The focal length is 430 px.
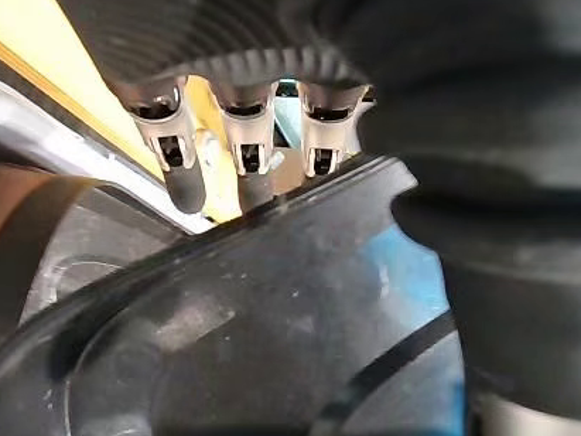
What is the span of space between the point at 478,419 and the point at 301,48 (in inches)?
2.60

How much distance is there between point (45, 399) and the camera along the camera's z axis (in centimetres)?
11.7

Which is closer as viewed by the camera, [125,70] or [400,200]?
[400,200]

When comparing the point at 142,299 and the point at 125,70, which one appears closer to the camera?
the point at 125,70

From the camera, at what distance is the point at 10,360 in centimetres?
10.6

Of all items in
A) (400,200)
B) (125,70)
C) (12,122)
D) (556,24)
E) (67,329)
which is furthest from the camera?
(12,122)

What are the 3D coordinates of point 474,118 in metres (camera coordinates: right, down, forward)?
(0.020, -0.011, 0.049)

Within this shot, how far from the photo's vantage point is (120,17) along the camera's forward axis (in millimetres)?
75

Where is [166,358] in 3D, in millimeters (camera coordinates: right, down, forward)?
(-39, 44, 131)

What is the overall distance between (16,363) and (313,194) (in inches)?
3.78

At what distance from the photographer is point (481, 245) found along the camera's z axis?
0.170ft

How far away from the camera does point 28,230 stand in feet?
0.77

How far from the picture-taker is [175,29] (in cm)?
7.6

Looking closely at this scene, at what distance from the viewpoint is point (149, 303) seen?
133 mm

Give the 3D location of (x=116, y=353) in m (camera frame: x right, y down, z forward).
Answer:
(-0.053, 0.041, 0.129)

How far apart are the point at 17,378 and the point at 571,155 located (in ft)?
0.42

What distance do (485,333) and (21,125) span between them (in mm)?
312

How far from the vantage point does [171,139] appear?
136mm

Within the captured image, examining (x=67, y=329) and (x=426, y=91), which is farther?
(x=67, y=329)

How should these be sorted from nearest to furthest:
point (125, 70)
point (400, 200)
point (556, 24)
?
point (556, 24) → point (400, 200) → point (125, 70)

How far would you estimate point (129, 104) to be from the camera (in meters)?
0.12

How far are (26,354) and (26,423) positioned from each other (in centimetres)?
1.8
